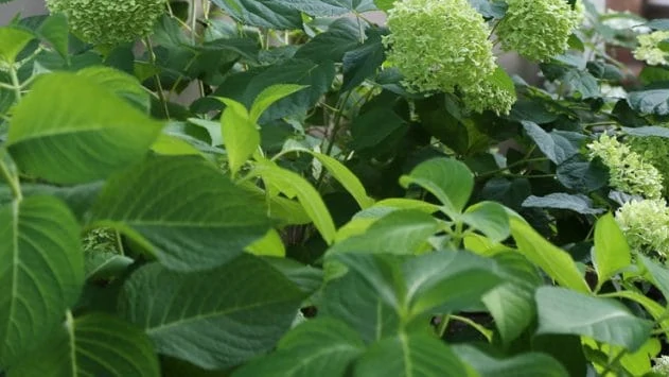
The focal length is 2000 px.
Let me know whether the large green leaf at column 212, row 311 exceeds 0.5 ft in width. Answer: no
